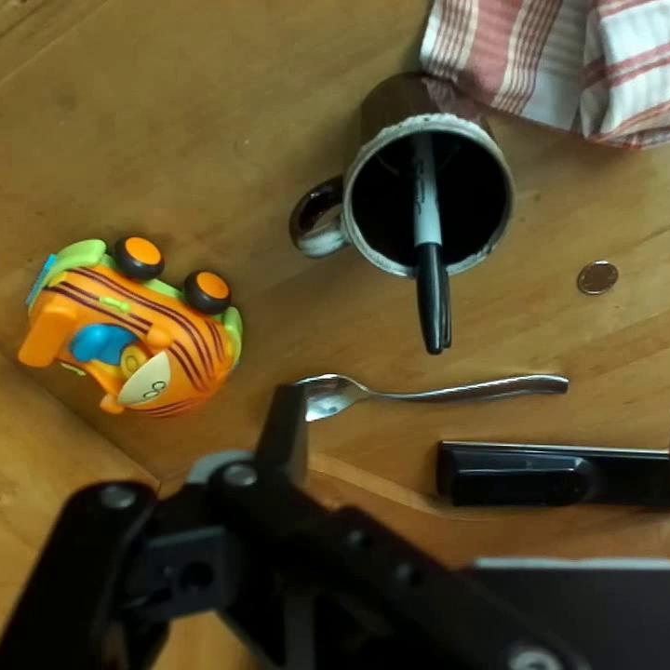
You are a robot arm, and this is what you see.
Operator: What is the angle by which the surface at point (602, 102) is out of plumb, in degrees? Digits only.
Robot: 14
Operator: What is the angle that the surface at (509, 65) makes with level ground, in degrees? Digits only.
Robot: 32
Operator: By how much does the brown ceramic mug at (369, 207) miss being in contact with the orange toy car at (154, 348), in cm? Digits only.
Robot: 8.3
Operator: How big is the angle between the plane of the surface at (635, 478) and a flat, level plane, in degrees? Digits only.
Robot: 16
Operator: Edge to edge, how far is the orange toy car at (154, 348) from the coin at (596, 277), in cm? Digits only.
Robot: 21.0
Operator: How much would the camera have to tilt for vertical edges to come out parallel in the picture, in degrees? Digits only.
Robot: 51
